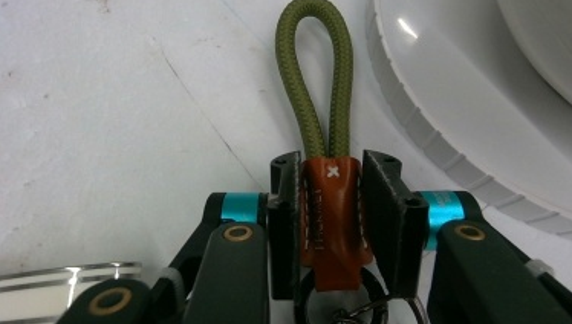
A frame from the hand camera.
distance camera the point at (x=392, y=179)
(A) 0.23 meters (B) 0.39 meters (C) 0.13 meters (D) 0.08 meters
D
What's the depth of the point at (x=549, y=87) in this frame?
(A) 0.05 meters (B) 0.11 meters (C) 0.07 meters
B
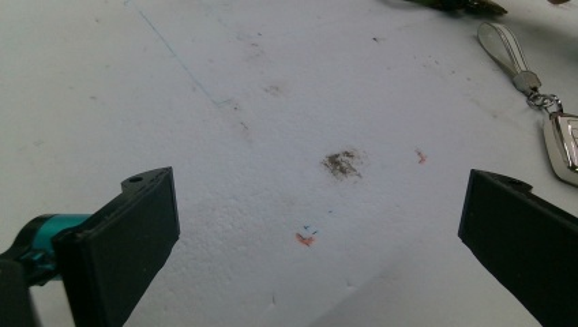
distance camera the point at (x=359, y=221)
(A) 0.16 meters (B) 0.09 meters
A
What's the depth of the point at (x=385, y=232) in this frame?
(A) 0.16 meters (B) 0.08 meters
A
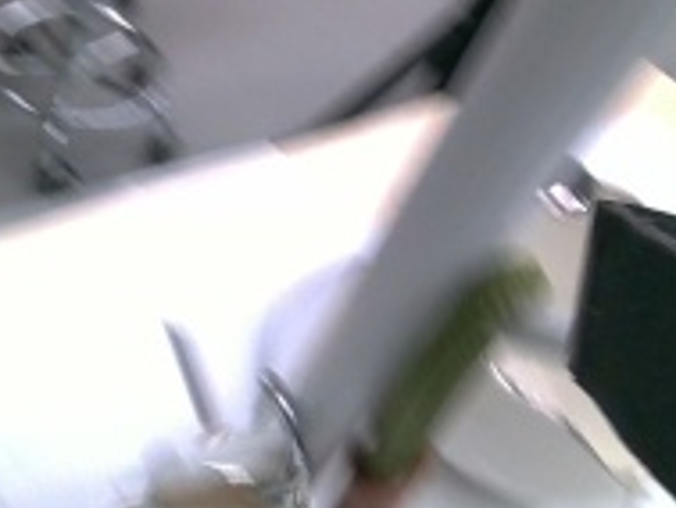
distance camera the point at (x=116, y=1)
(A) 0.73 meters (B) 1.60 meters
B
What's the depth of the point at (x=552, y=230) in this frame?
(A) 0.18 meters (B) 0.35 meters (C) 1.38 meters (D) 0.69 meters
B
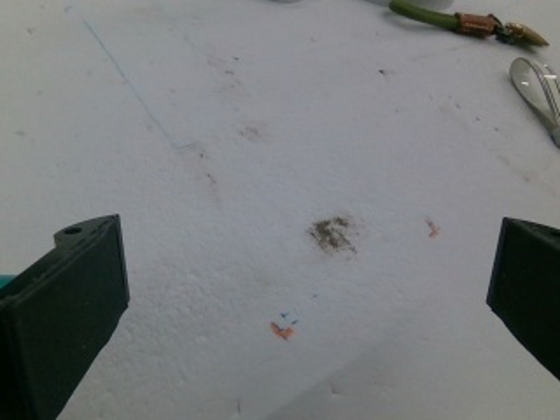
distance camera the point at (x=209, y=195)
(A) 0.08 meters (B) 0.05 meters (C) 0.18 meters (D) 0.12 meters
C
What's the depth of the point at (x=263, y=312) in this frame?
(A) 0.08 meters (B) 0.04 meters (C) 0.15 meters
C
